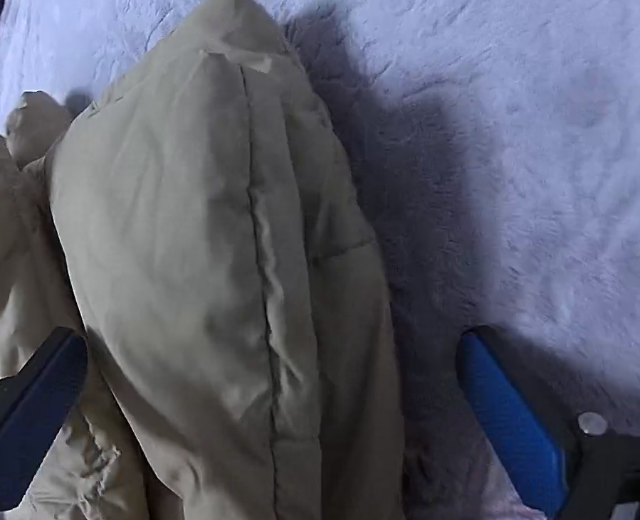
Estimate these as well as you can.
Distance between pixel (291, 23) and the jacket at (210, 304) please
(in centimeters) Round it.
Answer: approx 10 centimeters
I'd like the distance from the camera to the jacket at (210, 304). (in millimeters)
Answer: Close to 84 millimeters.
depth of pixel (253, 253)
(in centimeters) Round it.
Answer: Around 9 centimeters.
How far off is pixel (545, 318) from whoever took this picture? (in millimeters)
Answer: That's 98 millimeters.
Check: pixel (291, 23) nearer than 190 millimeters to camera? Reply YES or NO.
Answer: YES
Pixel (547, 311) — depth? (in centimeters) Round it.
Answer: Looks like 10 centimeters.
